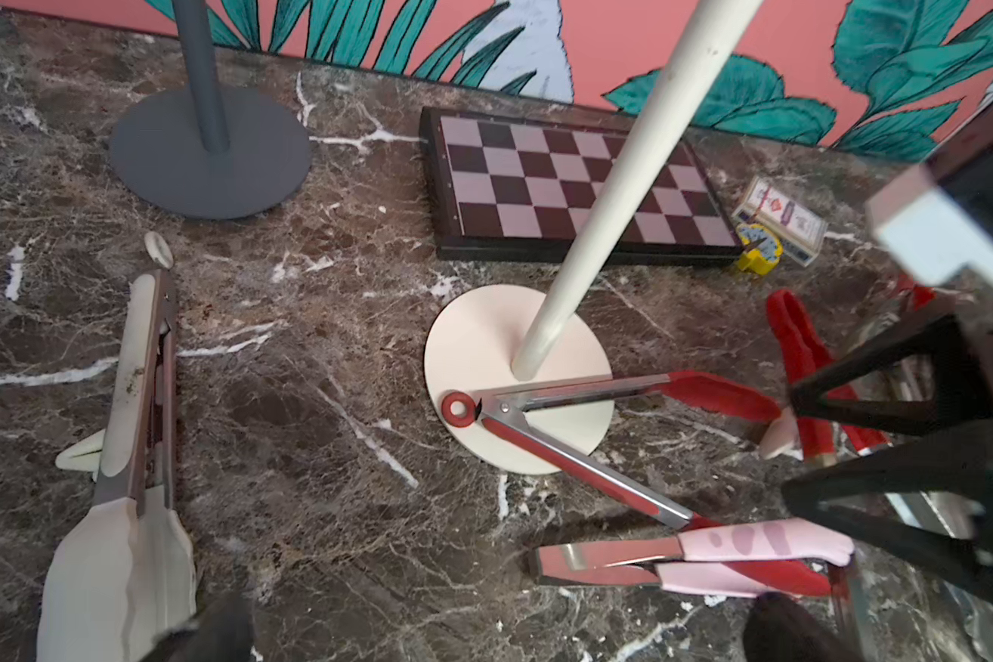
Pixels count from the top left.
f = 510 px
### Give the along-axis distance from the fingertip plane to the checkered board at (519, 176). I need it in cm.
37.5

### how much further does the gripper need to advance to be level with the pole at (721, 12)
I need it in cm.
13.4

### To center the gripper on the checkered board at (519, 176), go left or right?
right

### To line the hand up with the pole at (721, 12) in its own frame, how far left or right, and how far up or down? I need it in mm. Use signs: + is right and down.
[78, -100]

